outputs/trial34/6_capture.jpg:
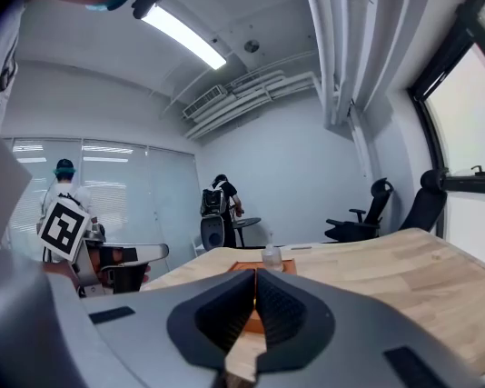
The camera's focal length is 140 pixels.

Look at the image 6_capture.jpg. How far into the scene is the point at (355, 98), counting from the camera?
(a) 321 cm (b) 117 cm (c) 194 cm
b
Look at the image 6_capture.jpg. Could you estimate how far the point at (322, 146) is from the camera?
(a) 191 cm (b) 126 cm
a
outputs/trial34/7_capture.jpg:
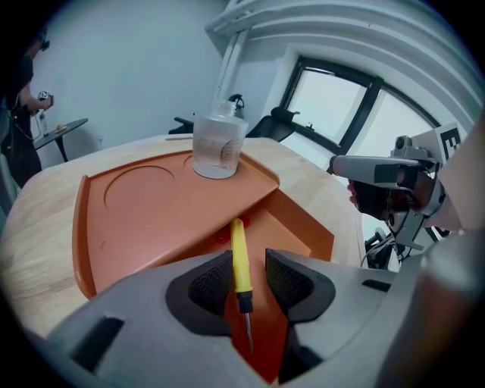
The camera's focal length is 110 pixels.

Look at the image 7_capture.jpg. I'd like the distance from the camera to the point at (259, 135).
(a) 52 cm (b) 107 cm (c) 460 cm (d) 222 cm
b
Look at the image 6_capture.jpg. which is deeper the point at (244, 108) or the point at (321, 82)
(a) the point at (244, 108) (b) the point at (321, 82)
a
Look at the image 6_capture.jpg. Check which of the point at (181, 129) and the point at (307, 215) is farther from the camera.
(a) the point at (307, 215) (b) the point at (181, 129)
b
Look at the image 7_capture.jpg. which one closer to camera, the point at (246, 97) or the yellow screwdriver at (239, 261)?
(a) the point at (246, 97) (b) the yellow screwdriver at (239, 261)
b
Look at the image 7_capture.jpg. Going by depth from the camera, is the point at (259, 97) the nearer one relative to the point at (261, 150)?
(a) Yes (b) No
b
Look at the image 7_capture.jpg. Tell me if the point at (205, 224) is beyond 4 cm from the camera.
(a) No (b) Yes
b
